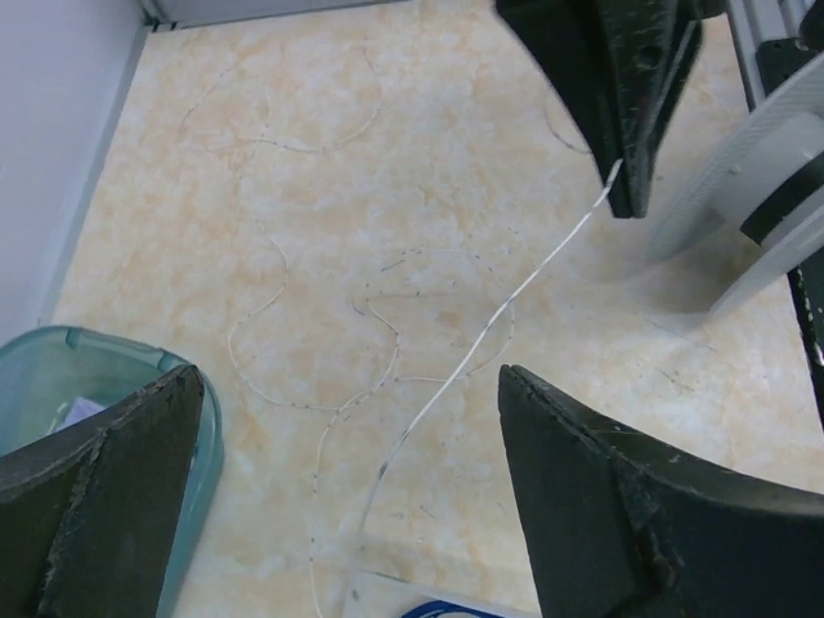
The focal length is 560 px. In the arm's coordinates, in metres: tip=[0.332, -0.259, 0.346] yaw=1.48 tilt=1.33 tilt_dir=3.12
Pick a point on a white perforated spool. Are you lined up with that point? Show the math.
White perforated spool: pixel (823, 89)
Where the gripper would land, going straight down: (468, 508)
Offset right in the image ≈ 0.260 m
Offset up in the image ≈ 0.233 m
Image right, in the arm's axes = (cos(yaw), sin(yaw)) = (cos(1.48), sin(1.48)) = (0.091, 0.996)
Image up, in the arm's axes = (-sin(yaw), cos(yaw)) = (-0.996, 0.091)
Move = offset right × image right + offset up × image up = 0.260 × (0.091, 0.996) + 0.233 × (-0.996, 0.091) = (-0.208, 0.280) m
Goal = tip + move = (0.332, -0.259) + (-0.208, 0.280) = (0.124, 0.021) m
Length of the move = √((-0.208)² + 0.280²) = 0.349 m
Lined up (within 0.02 m)? 0.349 ≥ 0.02, so no
